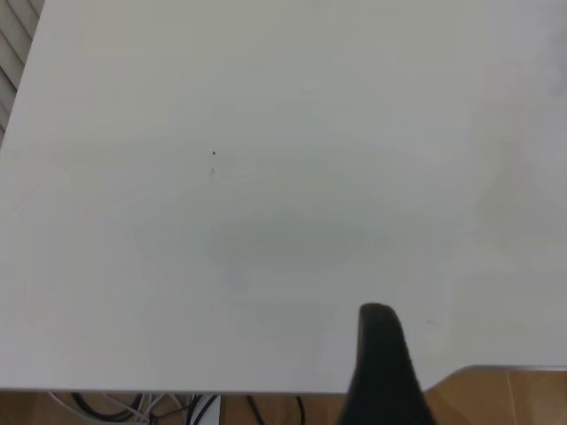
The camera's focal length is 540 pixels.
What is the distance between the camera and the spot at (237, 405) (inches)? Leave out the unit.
56.3
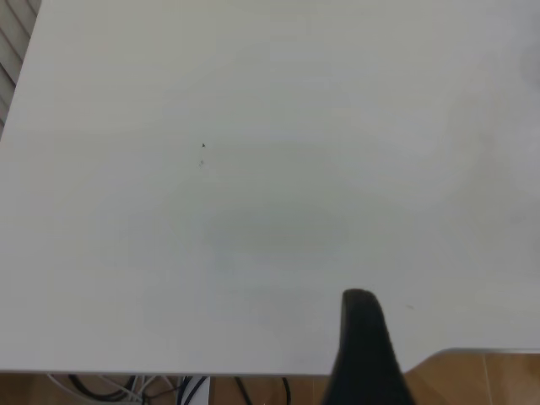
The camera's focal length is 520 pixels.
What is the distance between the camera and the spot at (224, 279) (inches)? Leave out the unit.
19.4
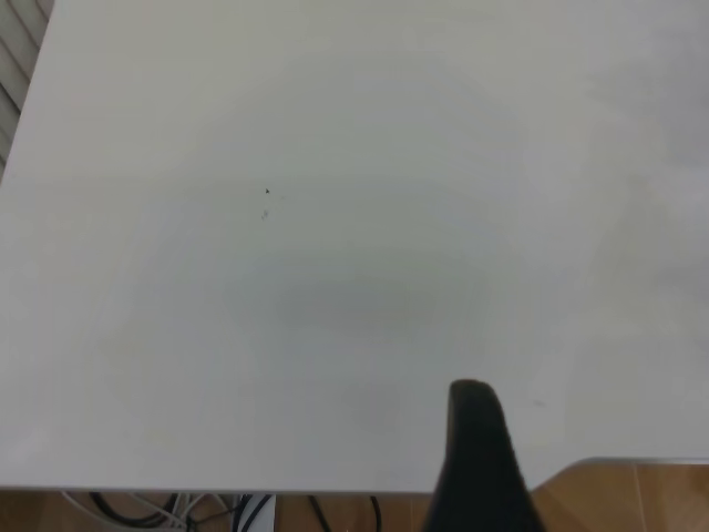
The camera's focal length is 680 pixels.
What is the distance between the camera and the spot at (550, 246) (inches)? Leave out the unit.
20.9
